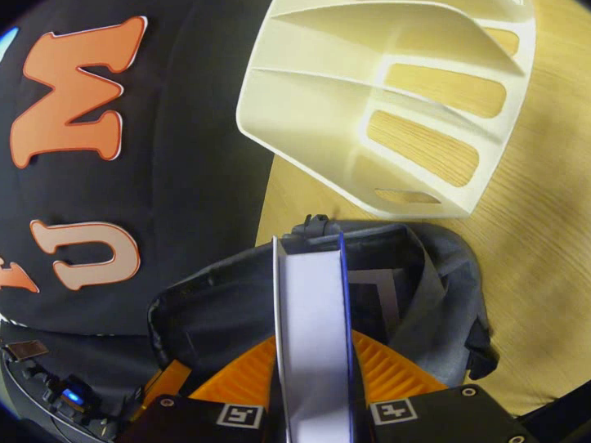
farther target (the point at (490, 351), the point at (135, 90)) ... point at (135, 90)
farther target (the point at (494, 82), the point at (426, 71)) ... point at (426, 71)
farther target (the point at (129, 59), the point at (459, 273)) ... point at (129, 59)
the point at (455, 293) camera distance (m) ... 0.220
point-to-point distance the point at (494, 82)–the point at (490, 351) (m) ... 0.318
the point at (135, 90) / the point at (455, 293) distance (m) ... 0.644
